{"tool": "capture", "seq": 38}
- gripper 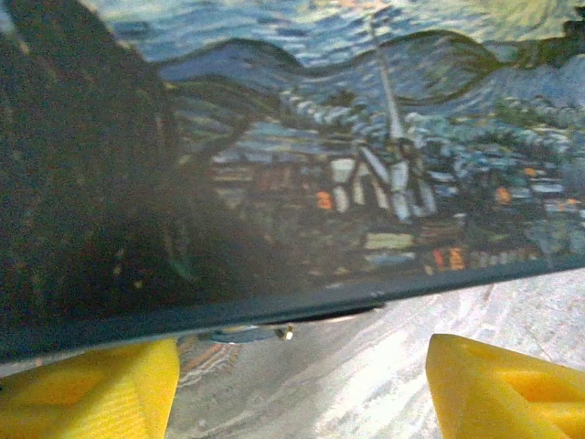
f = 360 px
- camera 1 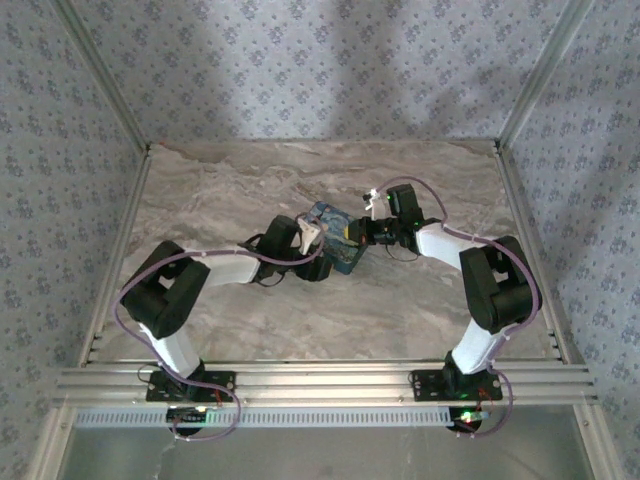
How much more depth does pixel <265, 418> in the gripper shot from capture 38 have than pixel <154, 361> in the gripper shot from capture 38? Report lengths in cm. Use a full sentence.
Seen from the camera, pixel <265, 418> in the gripper shot from capture 38 lies further off than pixel <154, 361> in the gripper shot from capture 38 by about 3.1 centimetres.
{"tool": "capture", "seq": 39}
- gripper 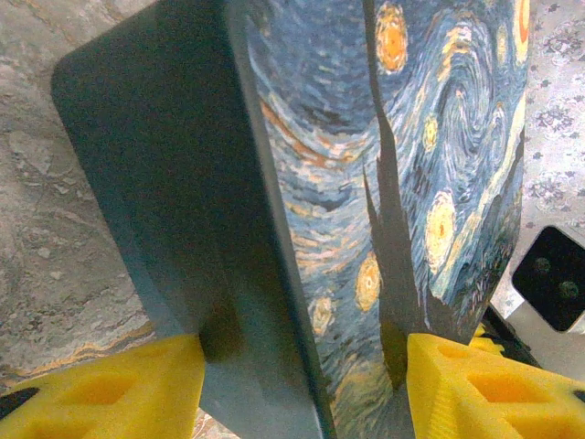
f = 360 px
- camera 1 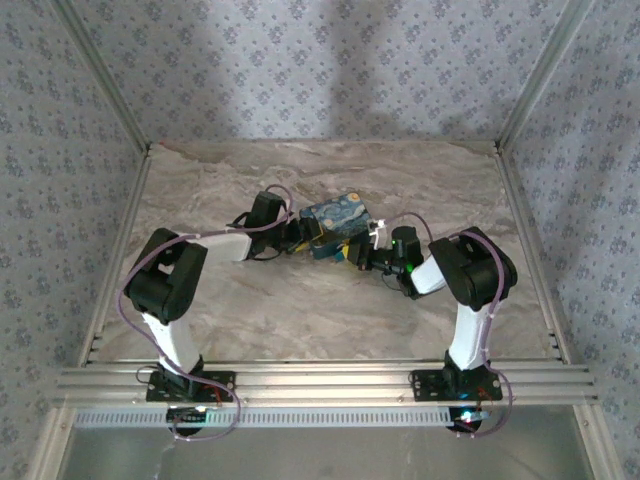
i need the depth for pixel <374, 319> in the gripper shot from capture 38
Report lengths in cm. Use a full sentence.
The depth of pixel <374, 319> in the gripper shot from capture 38 is 13.3 centimetres.
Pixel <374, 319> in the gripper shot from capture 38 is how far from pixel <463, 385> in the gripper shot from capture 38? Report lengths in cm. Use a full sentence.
The segment joining pixel <463, 385> in the gripper shot from capture 38 and pixel <374, 319> in the gripper shot from capture 38 has a length of 6.0 centimetres.
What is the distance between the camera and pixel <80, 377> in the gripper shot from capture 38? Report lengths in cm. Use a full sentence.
The estimated depth of pixel <80, 377> in the gripper shot from capture 38 from the camera is 7.1 centimetres.
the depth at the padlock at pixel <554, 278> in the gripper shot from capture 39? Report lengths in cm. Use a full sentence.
From where the picture was taken, the padlock at pixel <554, 278> in the gripper shot from capture 39 is about 17.9 centimetres away.
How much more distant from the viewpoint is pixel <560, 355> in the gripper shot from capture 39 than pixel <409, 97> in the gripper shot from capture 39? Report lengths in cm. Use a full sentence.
Relative to pixel <409, 97> in the gripper shot from capture 39, pixel <560, 355> in the gripper shot from capture 39 is further back by 10.5 centimetres.
